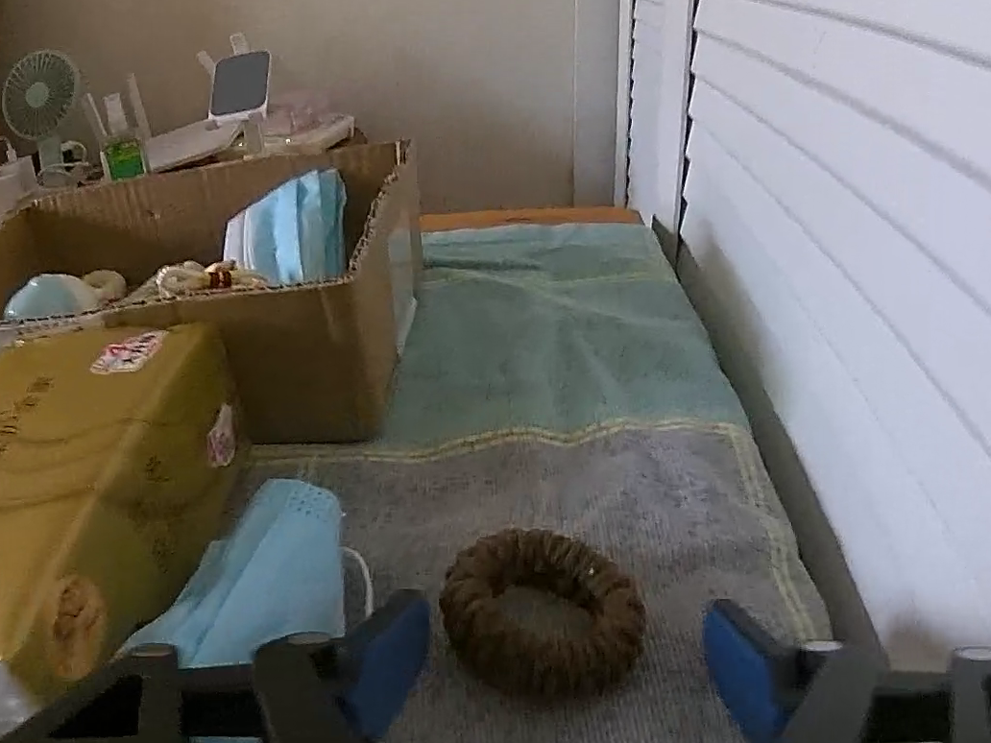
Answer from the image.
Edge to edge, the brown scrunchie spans 4.7 cm.
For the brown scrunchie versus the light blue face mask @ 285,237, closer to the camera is the brown scrunchie.
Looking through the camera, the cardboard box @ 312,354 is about 21.5 cm away.
